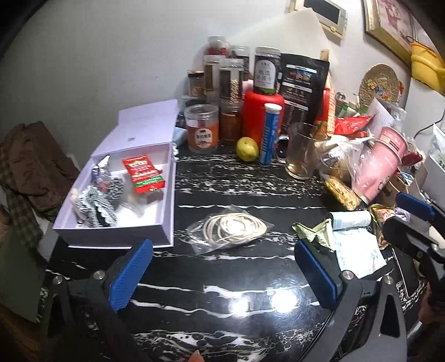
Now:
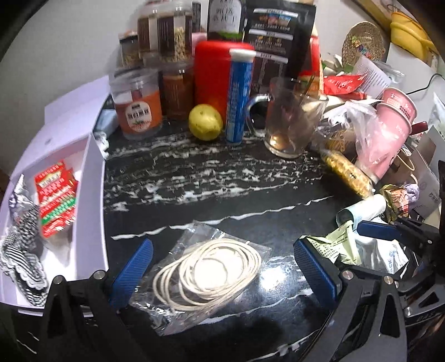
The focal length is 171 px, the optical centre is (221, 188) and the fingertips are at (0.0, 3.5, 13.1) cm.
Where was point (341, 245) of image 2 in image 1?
[322, 234]
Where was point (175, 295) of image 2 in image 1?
[214, 235]
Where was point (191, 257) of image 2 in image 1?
[228, 216]
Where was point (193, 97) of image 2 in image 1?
[240, 129]
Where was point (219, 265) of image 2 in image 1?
[242, 225]
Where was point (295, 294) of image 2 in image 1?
[284, 256]
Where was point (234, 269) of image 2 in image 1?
[249, 229]
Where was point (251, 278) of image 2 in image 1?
[258, 237]
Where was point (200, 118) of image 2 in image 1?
[244, 146]
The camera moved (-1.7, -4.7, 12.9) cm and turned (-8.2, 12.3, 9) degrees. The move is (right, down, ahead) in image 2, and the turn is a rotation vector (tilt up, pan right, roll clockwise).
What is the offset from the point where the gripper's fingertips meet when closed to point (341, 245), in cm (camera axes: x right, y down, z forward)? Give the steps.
Match in image 1: (322, 234)
Lens distortion: too large to triangulate
Depth ≈ 14.9 cm
Right of the camera ≈ 13.4 cm
Down from the camera ≈ 6.3 cm
Offset = (right, down, depth) - fingertips = (13.4, 6.3, 14.9) - (0.0, 3.5, 13.1) = (13.4, 2.8, 1.8) cm
Between the fingers? no
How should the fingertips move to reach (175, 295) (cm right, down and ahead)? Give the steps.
Match in image 1: (214, 235)
Lens distortion: too large to triangulate
Depth ≈ 11.2 cm
Right of the camera ≈ -3.7 cm
Down from the camera ≈ 8.5 cm
Offset = (right, down, depth) - fingertips = (-3.7, 8.5, 11.2) - (0.0, 3.5, 13.1) = (-3.7, 5.0, -1.9) cm
Between the fingers? no
